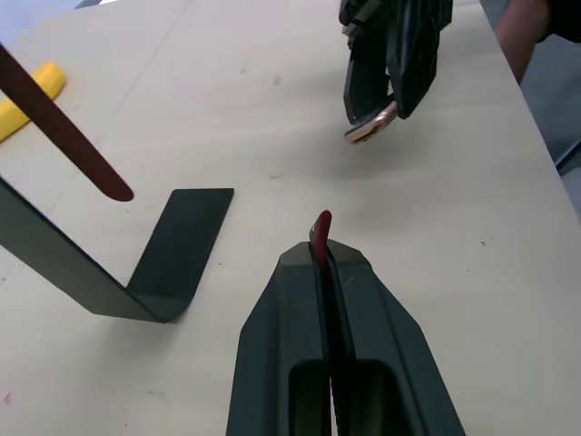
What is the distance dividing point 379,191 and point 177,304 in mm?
151

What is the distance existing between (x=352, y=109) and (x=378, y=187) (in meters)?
0.056

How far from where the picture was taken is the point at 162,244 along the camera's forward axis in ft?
0.860

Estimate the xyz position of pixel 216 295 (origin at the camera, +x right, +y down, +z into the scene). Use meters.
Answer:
(-0.045, 0.050, 0.226)

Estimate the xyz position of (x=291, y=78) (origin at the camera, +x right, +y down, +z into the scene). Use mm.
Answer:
(4, -143, 369)

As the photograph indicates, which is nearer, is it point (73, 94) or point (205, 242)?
point (205, 242)

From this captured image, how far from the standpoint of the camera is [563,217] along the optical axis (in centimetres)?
20.3

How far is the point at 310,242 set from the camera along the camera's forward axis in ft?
0.300

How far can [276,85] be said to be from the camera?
1.206 feet

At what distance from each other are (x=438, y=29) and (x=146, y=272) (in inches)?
9.21

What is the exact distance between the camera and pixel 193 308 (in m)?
0.224

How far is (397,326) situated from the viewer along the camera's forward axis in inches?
2.55

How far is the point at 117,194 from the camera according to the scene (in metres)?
0.178

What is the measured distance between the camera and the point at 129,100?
0.438m

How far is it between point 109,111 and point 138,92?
4.3cm

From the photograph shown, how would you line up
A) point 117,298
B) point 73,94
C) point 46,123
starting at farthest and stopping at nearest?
point 73,94 → point 117,298 → point 46,123

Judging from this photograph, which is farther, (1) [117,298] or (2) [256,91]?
(2) [256,91]

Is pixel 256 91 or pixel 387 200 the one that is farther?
pixel 256 91

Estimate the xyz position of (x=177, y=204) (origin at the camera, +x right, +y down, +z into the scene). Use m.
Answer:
(-0.089, -0.010, 0.286)

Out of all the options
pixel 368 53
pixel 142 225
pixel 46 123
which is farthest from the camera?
pixel 142 225

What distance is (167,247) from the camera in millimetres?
259

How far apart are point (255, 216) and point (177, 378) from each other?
0.382 feet

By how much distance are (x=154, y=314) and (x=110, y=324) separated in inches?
1.67
